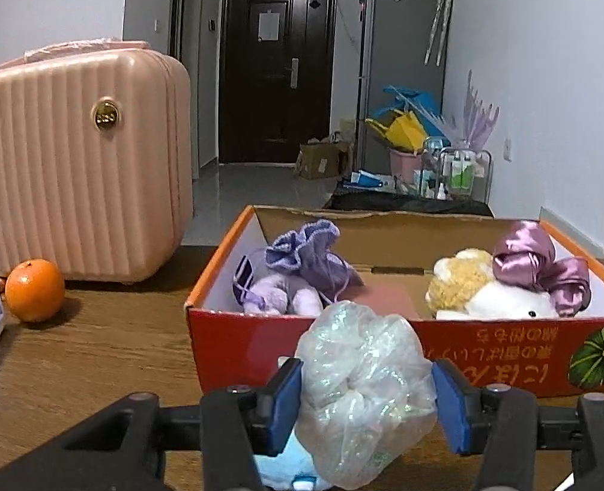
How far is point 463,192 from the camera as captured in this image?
5.977 feet

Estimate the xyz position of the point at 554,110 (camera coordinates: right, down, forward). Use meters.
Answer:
(0.823, -0.463, 1.278)

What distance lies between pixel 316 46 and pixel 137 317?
175.16 inches

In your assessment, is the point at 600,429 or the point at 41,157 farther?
the point at 41,157

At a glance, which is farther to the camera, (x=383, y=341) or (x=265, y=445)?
(x=383, y=341)

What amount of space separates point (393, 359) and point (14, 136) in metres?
0.431

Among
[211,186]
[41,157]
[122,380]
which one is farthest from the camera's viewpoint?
[211,186]

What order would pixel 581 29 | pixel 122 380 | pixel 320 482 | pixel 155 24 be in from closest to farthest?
pixel 320 482 → pixel 122 380 → pixel 581 29 → pixel 155 24

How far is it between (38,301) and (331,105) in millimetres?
4475

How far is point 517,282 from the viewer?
0.338 m

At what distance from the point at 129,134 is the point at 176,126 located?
0.074m

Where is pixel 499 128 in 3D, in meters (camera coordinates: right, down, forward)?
(0.847, -0.521, 1.778)

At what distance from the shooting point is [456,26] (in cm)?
240.2

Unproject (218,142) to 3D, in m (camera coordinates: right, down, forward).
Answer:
(-0.915, -1.100, 4.726)

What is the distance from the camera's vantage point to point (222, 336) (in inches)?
10.74

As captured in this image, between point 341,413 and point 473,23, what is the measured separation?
250.1 centimetres

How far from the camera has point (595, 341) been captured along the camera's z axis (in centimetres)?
25.6

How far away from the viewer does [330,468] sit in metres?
0.130

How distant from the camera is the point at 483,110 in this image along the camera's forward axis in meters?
1.985

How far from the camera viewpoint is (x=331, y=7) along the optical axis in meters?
4.147

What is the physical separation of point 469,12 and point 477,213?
1.673 m

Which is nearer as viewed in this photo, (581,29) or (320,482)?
(320,482)

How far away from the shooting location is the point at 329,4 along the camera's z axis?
13.575ft
